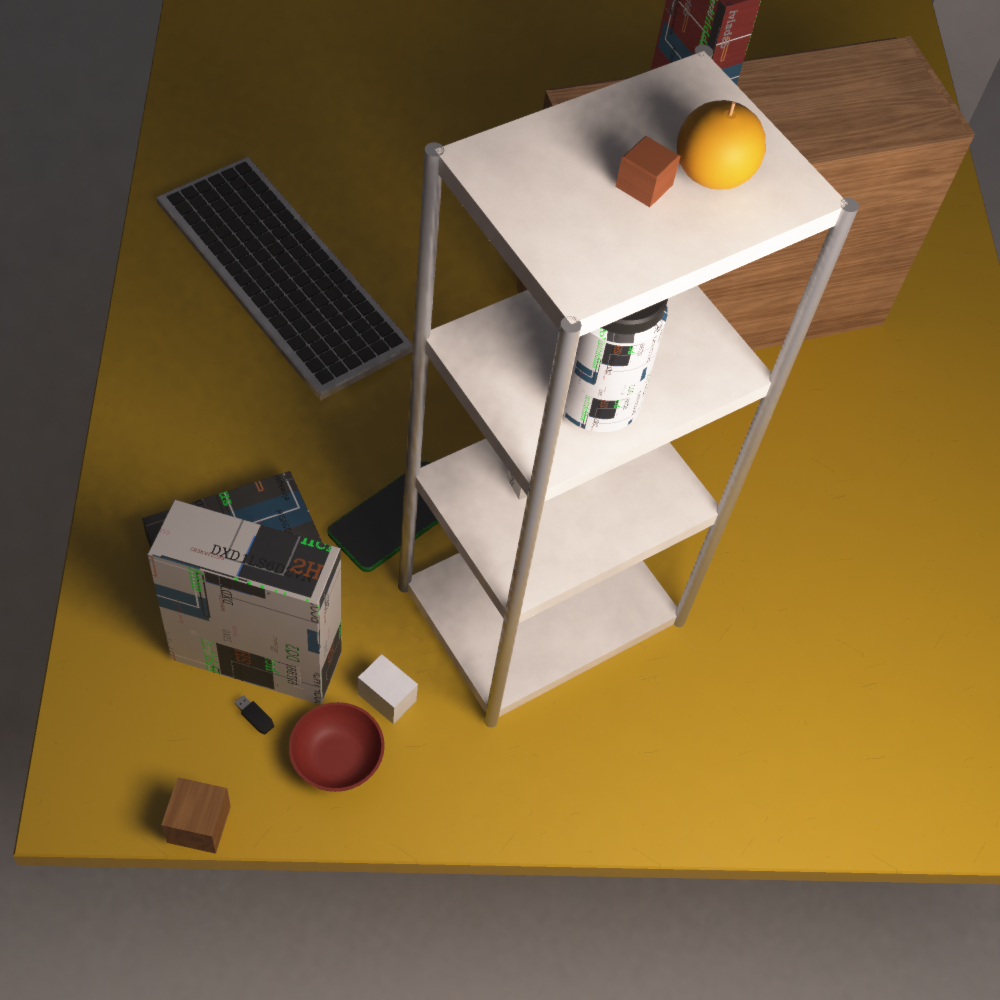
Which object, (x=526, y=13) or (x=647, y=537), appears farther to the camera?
(x=526, y=13)

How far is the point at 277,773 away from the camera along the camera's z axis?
1.40 m

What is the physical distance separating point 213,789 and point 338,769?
126 millimetres

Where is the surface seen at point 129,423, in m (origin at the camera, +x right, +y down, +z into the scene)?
(-0.407, -0.084, 1.601)

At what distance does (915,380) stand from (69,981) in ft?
4.71

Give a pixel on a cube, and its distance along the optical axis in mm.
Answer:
(647, 171), 969 mm

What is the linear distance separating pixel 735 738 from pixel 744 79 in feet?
2.25

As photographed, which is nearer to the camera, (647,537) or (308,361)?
(647,537)

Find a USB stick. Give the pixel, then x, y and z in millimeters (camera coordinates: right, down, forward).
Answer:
[254, 715], at (-240, 210, 1421)

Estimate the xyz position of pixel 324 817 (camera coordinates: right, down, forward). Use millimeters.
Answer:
(-166, 301, 1380)

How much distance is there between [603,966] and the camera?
2.17 m

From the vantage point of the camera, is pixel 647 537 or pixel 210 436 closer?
pixel 647 537

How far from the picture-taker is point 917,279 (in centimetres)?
182.1

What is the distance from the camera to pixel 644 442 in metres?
1.13

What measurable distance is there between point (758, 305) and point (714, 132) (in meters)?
0.71

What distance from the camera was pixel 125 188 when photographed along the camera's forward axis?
2921 millimetres

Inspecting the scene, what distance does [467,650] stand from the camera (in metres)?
1.47

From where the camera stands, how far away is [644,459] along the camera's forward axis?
4.491 feet

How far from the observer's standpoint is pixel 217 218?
1.75 m
